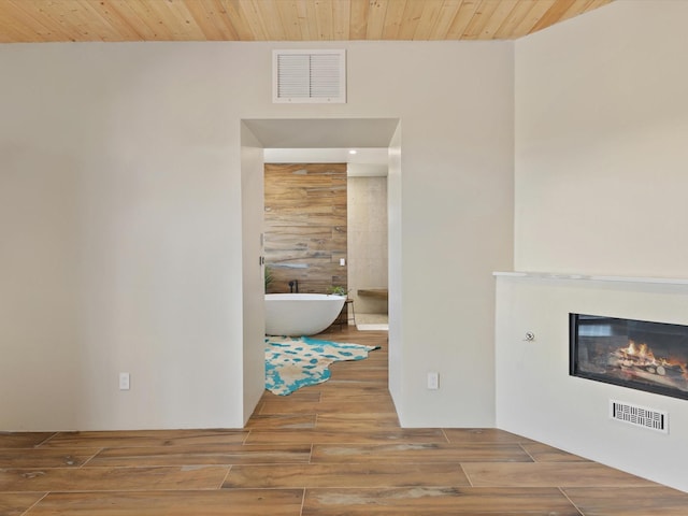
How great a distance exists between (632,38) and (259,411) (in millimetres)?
3359

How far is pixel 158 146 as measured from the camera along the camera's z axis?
2.59 metres

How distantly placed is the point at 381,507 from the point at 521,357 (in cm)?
133

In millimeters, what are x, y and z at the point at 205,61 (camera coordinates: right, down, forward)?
(-923, -1311, 2584)

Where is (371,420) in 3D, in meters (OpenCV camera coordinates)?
(0.19, 1.15, 2.72)

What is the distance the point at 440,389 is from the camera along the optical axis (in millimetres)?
2633

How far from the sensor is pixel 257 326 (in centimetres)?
304

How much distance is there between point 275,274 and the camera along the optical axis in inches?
238

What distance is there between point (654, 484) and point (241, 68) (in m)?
3.39

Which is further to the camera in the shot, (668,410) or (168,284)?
(168,284)

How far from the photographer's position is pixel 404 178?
262 centimetres

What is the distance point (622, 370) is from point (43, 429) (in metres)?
3.66

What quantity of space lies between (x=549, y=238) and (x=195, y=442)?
2.61 metres

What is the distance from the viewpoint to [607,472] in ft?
6.86

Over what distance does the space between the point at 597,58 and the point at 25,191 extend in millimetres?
3731

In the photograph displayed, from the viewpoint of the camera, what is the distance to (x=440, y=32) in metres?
2.49

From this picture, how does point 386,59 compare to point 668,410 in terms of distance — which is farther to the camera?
point 386,59

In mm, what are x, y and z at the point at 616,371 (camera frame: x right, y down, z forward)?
(1553, 646, 2203)

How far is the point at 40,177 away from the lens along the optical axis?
2586 millimetres

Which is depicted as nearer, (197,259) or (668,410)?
(668,410)

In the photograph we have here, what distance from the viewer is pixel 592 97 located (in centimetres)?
234
